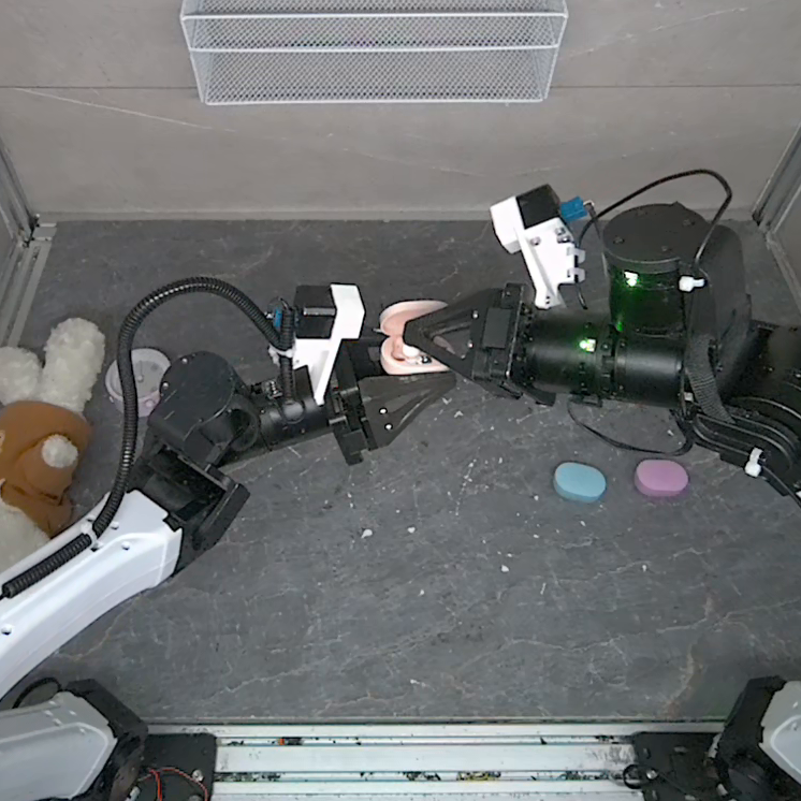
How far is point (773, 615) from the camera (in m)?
0.85
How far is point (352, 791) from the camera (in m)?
0.74
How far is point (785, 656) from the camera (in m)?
0.82
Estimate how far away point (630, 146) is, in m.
1.16
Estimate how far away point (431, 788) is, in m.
0.75
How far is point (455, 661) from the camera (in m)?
0.82
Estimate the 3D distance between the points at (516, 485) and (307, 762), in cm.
37.5
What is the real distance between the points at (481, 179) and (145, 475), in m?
0.77
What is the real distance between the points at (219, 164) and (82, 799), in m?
0.82
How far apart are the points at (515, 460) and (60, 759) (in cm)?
58.1
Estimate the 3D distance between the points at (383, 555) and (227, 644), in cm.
19.3
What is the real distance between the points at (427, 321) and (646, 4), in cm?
65.8
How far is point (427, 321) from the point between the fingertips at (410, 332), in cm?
2.2
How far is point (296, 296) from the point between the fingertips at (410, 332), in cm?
8.8
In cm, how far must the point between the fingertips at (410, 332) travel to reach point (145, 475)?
23.0
